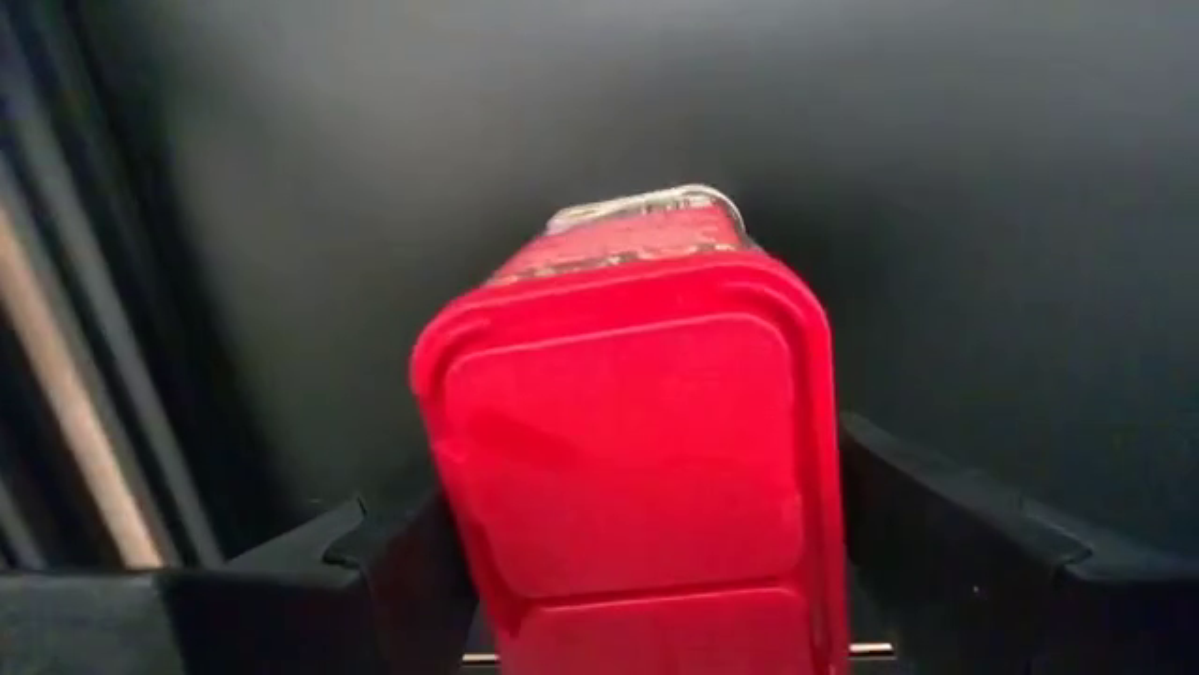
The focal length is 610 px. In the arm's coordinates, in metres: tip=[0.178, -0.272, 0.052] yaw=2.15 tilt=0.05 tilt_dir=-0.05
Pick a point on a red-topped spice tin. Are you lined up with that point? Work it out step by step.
Red-topped spice tin: pixel (628, 467)
Where the gripper would land: (661, 449)
Gap right in the picture ≈ -0.006 m
Gap up in the picture ≈ 0.016 m, after correcting for the viewing angle (in raw pixels, the point is below the landing spot)
Picture right, in the arm's axes = (cos(yaw), sin(yaw)) = (cos(2.15), sin(2.15)) = (-0.547, 0.837)
Picture up, in the arm's axes = (-sin(yaw), cos(yaw)) = (-0.837, -0.547)
Move = gap right × picture right + gap up × picture up = -0.006 × (-0.547, 0.837) + 0.016 × (-0.837, -0.547) = (-0.010, -0.014) m
New position = tip + move = (0.178, -0.272) + (-0.010, -0.014) = (0.168, -0.286) m
Length of the move = √((-0.010)² + (-0.014)²) = 0.017 m
Lined up (within 0.02 m)? 0.017 < 0.02, so yes
